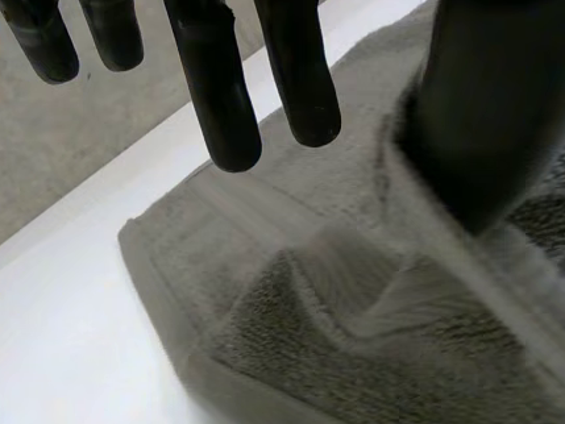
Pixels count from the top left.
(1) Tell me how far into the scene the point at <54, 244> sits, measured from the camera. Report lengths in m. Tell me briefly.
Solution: 0.533 metres, roughly.
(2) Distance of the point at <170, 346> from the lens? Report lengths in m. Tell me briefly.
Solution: Roughly 0.288 metres.
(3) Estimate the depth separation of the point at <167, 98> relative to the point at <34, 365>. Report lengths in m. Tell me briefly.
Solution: 0.335 metres, approximately.
